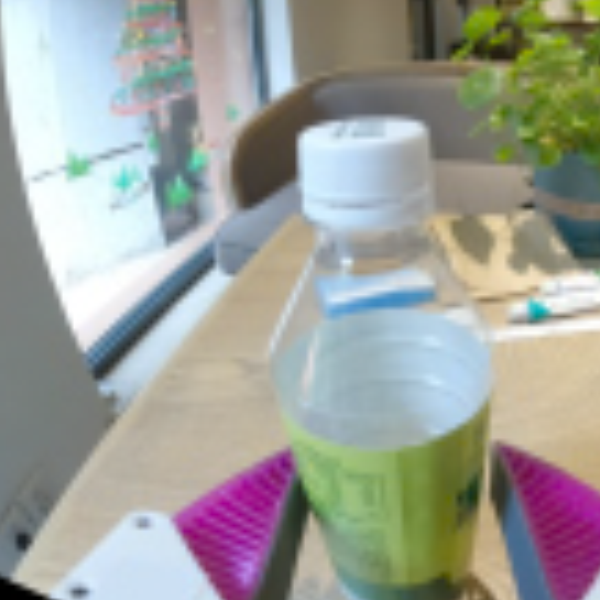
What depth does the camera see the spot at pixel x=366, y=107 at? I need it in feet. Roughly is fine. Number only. 5
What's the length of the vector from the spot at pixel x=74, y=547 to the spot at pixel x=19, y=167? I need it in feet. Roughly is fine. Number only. 2
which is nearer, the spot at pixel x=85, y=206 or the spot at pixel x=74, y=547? spot at pixel x=74, y=547
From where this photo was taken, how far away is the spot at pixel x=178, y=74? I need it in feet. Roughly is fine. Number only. 4
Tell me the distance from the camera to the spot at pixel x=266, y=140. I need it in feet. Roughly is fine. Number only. 4
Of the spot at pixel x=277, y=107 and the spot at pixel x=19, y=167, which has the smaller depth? spot at pixel x=19, y=167
